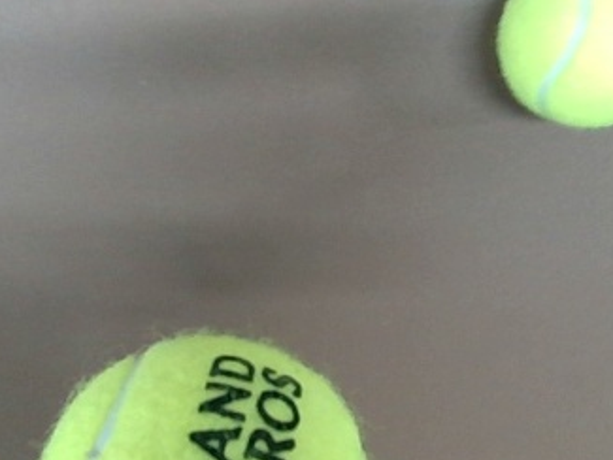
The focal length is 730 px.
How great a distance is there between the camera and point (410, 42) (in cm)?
33.2

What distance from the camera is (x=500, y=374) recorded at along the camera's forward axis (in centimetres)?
37.5

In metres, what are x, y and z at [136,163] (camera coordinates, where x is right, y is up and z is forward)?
(-0.088, 0.034, 0.372)

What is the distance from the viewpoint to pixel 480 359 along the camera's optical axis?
0.375m

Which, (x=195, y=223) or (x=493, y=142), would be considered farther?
(x=195, y=223)

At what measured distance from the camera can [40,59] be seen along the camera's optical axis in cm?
36.3

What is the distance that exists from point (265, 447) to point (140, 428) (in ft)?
0.067

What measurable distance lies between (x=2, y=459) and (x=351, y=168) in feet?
0.967

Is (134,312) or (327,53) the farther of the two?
(134,312)

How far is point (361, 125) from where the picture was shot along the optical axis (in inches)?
13.68

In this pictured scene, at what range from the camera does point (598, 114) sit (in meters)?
0.278

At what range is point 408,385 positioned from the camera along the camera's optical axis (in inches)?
15.19

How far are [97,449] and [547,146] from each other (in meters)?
0.272

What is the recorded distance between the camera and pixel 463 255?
35.9cm

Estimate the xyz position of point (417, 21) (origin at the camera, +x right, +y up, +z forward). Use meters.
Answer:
(0.049, 0.092, 0.329)

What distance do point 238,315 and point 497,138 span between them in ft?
0.523

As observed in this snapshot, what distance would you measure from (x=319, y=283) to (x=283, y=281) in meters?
0.019

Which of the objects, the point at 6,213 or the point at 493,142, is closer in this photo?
the point at 493,142

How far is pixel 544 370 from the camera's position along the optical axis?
371 millimetres

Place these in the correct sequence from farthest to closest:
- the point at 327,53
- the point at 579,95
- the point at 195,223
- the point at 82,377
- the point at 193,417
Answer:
the point at 82,377 > the point at 195,223 > the point at 327,53 > the point at 579,95 > the point at 193,417

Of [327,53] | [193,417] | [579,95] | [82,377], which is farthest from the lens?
[82,377]

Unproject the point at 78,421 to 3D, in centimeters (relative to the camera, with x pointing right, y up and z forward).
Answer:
(-3.9, -3.3, 12.2)

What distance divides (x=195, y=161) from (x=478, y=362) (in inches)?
6.93
